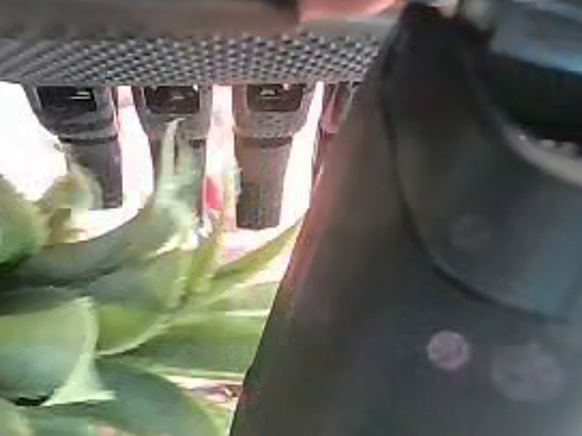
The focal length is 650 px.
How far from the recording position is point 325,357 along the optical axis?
61mm

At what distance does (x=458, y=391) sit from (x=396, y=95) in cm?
2.5

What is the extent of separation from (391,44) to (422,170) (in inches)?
0.50

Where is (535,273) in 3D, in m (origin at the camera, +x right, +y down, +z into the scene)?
(0.018, 0.004, 0.050)

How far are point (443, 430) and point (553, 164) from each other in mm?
25

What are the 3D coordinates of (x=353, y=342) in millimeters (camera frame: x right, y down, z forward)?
(5, 11, 58)

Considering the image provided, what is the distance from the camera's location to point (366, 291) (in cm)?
5.7

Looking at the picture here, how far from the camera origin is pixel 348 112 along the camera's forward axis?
0.063m

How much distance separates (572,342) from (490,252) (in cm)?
1.0

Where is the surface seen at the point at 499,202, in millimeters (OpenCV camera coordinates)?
(15, -1, 49)

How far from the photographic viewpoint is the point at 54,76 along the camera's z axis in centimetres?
9.3

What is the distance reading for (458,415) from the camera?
0.057 m

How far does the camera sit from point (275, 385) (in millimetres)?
68

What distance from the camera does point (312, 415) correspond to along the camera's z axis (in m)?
0.064

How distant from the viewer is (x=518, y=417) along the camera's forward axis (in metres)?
0.056

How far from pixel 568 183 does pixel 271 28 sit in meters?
0.030

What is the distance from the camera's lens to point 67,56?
0.087 metres
